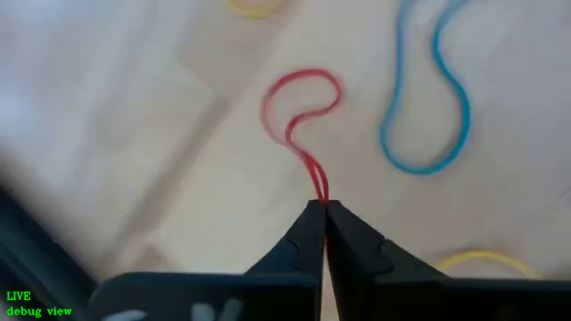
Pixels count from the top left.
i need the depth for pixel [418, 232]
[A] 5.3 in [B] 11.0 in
[A] 5.3 in
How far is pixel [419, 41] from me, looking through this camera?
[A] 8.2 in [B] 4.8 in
[B] 4.8 in
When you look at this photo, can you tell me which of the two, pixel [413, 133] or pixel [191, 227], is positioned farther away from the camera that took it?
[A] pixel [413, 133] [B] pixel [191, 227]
[B] pixel [191, 227]
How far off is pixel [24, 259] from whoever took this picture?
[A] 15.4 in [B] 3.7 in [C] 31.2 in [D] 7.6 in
[D] 7.6 in
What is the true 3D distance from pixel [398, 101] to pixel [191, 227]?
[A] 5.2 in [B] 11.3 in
[A] 5.2 in
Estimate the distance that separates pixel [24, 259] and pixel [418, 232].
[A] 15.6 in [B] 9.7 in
[B] 9.7 in
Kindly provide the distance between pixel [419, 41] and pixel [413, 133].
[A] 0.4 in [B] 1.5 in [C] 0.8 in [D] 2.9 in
[B] 1.5 in
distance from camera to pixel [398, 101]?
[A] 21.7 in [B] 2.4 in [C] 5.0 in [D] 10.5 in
[C] 5.0 in
